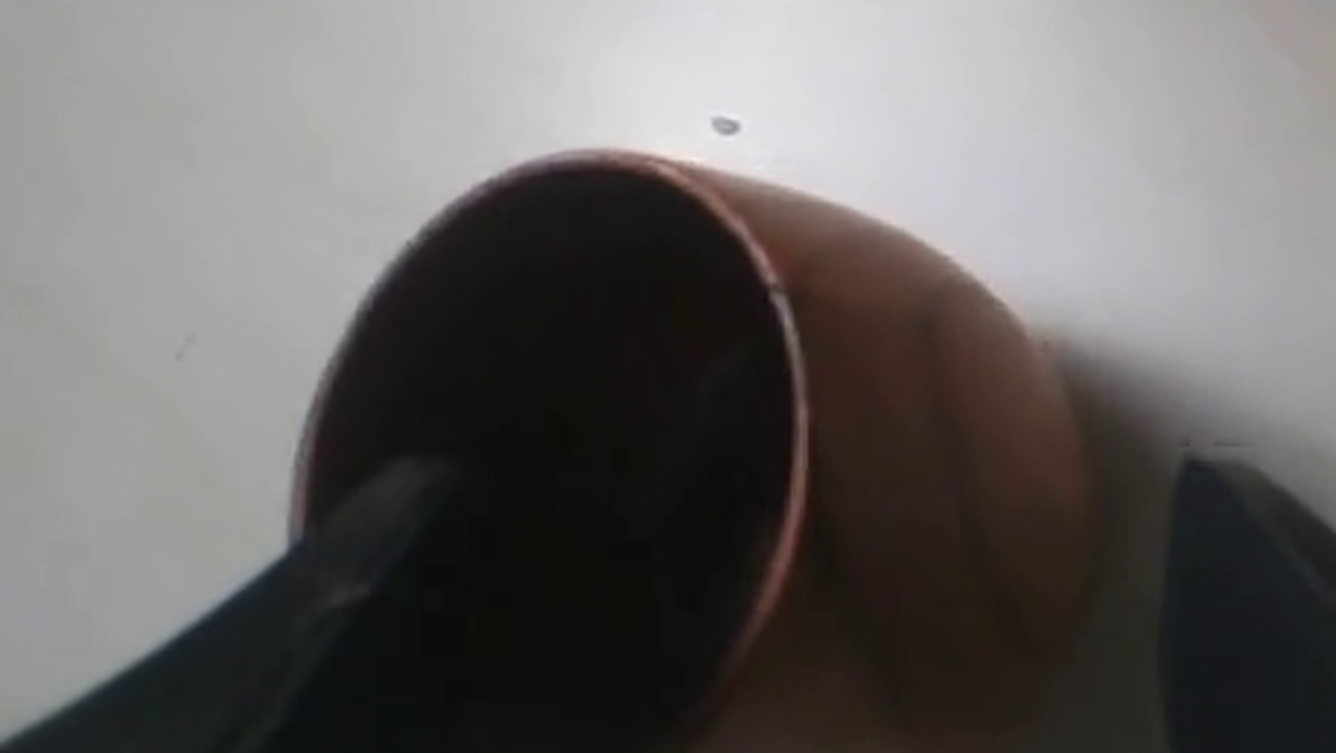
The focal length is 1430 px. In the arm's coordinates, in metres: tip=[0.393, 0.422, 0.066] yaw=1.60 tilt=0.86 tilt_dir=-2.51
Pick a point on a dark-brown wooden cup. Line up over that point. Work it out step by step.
Dark-brown wooden cup: pixel (914, 468)
Going straight down, the gripper lands at: (917, 565)
Gap right in the picture: about -0.003 m
Gap up in the picture: about 0.009 m
Picture right, in the arm's axes = (cos(yaw), sin(yaw)) = (cos(1.60), sin(1.60)) = (-0.029, 1.000)
Picture up, in the arm's axes = (-sin(yaw), cos(yaw)) = (-1.000, -0.029)
Move = gap right * picture right + gap up * picture up = -0.003 * (-0.029, 1.000) + 0.009 * (-1.000, -0.029) = (-0.009, -0.003) m
New position = tip + move = (0.393, 0.422) + (-0.009, -0.003) = (0.384, 0.419) m
Length of the move = sqrt((-0.009)^2 + (-0.003)^2) = 0.009 m
Lined up already (within 0.02 m)? 0.009 < 0.02, so yes
